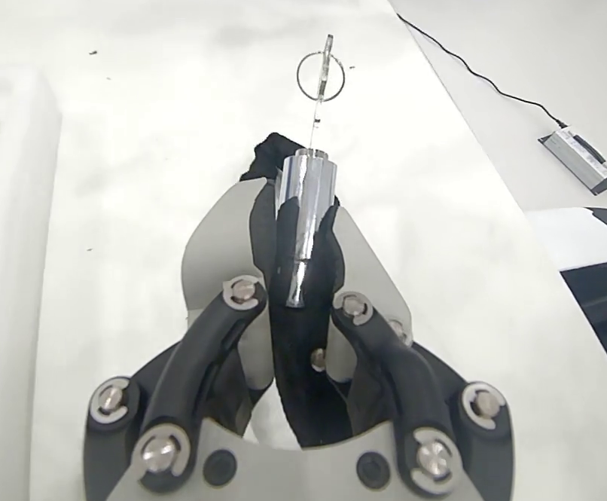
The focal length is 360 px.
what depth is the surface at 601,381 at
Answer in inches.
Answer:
9.3 inches
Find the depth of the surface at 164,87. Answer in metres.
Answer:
0.307 metres
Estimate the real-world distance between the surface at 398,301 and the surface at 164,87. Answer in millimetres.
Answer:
304 millimetres
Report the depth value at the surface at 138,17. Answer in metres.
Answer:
0.352 metres
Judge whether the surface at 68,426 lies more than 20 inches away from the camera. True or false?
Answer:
False
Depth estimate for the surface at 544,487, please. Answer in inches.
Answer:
7.8 inches
